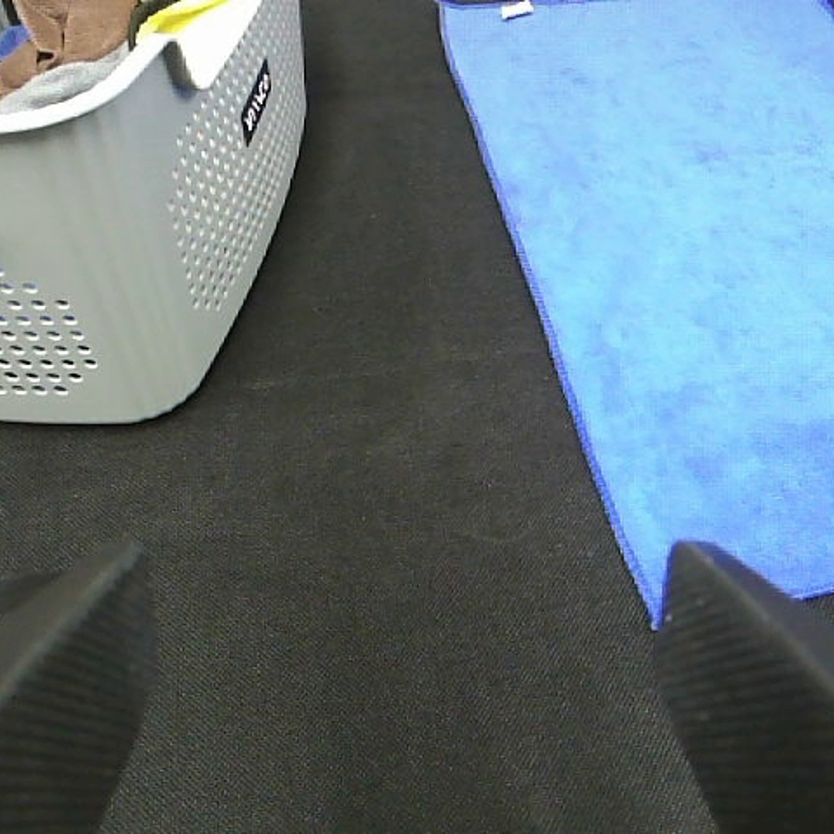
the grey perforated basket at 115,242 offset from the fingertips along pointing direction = 26 cm
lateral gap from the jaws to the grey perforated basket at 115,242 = Left by 12 cm
